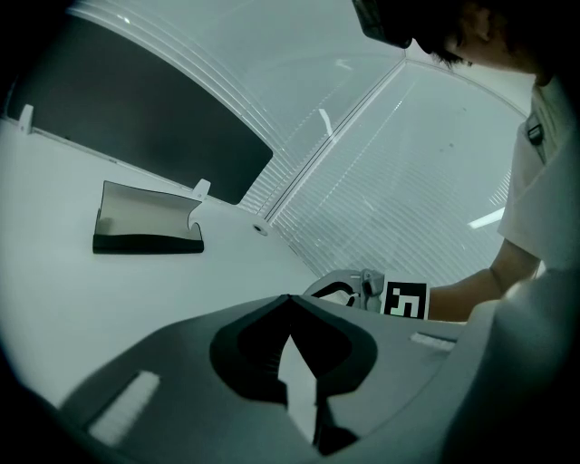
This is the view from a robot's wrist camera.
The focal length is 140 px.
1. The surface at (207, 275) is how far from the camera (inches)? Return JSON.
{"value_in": 7.8}
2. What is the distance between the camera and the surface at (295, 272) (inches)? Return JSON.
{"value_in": 16.3}
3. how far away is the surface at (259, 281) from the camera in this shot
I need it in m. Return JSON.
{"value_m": 0.278}
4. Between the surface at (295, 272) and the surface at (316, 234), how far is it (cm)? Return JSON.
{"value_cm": 20.5}
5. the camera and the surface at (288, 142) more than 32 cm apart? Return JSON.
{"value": true}
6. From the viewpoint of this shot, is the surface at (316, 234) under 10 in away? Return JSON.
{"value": false}
